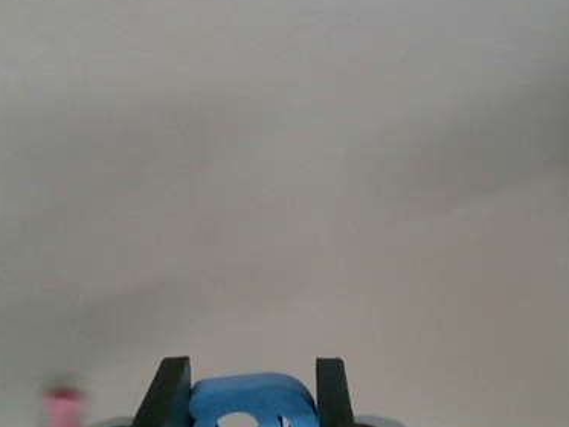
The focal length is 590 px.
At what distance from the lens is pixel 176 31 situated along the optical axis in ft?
0.91

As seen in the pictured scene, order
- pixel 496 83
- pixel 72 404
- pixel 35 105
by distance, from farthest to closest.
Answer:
pixel 72 404
pixel 496 83
pixel 35 105

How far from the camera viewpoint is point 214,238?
0.32m

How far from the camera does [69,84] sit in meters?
0.28

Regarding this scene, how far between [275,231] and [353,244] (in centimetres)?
4.4

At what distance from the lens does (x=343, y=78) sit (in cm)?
29.4

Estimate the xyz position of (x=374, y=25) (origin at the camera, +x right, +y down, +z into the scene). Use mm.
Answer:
(45, -94, 287)

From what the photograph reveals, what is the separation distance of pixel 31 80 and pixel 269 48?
11.4 cm

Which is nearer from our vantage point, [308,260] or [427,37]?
[427,37]

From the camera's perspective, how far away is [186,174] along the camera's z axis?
11.84 inches

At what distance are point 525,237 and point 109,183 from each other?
232mm

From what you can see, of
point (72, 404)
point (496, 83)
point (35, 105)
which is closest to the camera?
point (35, 105)

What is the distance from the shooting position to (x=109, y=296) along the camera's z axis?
318 millimetres

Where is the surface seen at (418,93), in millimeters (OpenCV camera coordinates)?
(70, -62, 302)

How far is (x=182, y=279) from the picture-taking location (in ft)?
1.05

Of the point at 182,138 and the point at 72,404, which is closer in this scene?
the point at 182,138

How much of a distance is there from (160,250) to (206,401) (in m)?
0.17

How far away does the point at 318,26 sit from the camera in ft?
0.93

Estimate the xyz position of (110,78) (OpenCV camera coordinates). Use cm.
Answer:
(-8.3, -6.5, 28.0)

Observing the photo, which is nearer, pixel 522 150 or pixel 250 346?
pixel 522 150

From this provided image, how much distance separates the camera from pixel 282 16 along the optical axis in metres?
0.28

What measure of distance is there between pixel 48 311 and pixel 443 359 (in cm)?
22.7

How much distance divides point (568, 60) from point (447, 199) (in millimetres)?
97
